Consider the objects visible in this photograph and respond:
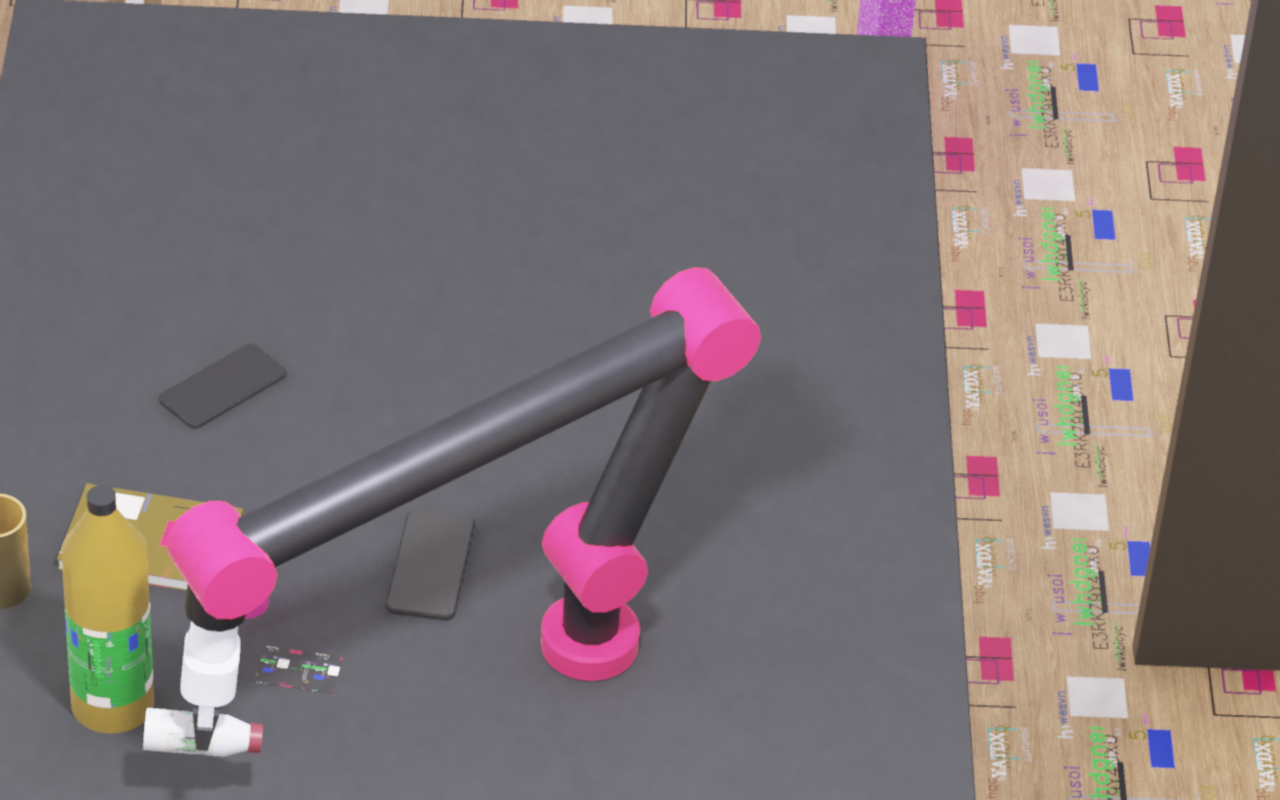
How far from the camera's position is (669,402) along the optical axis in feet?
14.389

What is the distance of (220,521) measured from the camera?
4.206 m

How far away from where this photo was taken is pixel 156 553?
4.668 m

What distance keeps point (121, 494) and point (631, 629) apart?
0.604 m

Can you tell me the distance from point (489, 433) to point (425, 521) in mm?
484

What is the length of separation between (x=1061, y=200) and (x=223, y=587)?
2.615 m

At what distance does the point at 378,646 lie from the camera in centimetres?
460.5

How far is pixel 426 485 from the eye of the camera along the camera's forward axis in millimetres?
4260

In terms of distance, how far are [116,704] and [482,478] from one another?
55.5cm

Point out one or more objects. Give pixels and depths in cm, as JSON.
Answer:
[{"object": "card", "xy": [298, 669], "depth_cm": 457.3}]

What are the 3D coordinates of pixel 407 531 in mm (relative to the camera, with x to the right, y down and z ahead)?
(-259, 147, 4724)

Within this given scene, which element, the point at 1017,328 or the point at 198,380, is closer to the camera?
the point at 198,380

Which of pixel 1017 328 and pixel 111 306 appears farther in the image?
pixel 1017 328

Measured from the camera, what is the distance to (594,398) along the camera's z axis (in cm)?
430.9

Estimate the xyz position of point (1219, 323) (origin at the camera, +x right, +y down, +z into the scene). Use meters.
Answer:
(0.735, -0.097, 5.371)

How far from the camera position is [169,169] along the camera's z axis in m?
5.170

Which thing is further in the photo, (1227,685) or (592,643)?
(1227,685)

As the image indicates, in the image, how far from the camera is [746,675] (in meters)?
4.599
